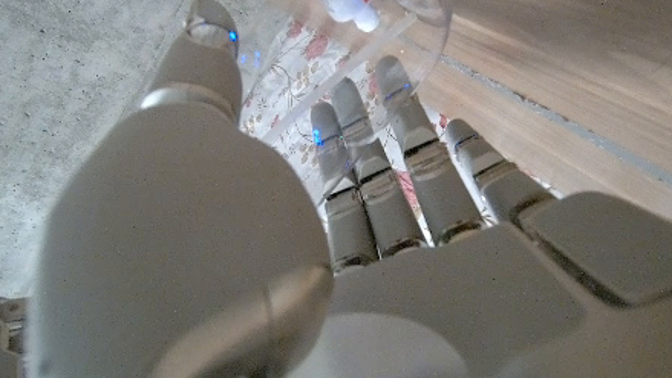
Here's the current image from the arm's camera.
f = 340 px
Given the spot at pixel column 61, row 106 and the spot at pixel column 423, row 178, return the one closer to the camera. the spot at pixel column 423, row 178
How far off is the spot at pixel column 46, row 43 from whoever took this picture in cm? ~63.0 cm
How far into the scene is the spot at pixel column 665, row 127, counting from the camera in cm? ~14.2 cm
Is it the spot at pixel column 384, row 54 or the spot at pixel column 459, row 20 that's farther from the camera? the spot at pixel column 459, row 20
what depth is the spot at pixel column 490, row 74 at
[cm] ~22.9 cm
What distance is there between the spot at pixel column 384, row 54 and the spot at pixel column 665, row 127 in cm? ~12.7 cm
Taking depth into account, what's the distance between the spot at pixel column 46, row 43 and the spot at pixel column 61, row 106 in cm? ~11.9 cm
